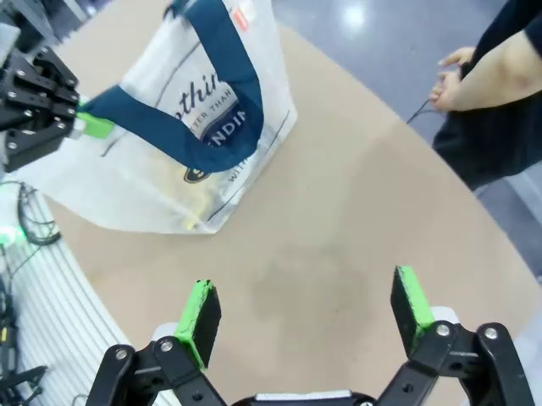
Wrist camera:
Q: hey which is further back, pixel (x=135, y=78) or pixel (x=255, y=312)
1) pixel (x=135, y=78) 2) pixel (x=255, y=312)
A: 2
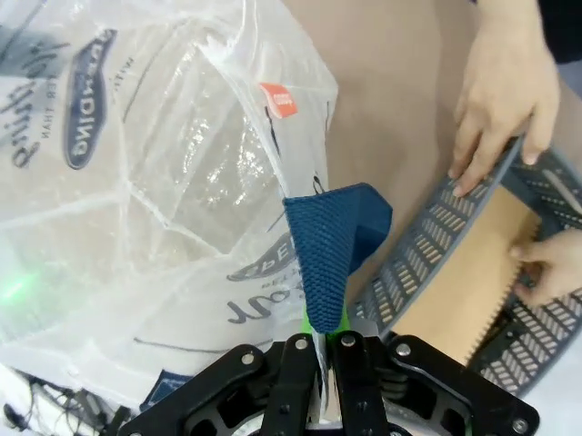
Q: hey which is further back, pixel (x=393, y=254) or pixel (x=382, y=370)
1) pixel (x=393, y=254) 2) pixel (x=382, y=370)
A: 1
